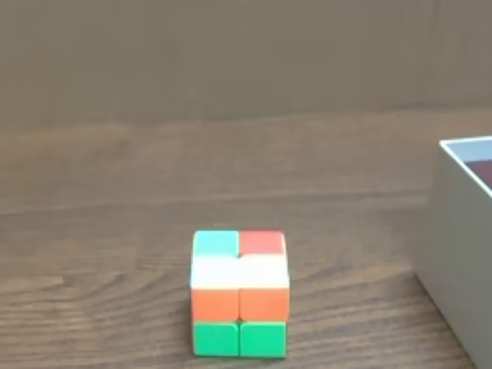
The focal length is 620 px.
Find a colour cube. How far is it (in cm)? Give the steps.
Position in the image: (239, 260)
Edge pixels: (240, 231), (240, 356)
Size in pixels = 356 - 231 = 125 px
Real size ≈ 6.7 cm
Depth = focal length · real size / size in pixels = 620 · 6.7 / 125 = 33.2 cm
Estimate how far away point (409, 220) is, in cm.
43.2
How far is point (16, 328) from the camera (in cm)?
36.2
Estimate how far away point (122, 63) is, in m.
0.577
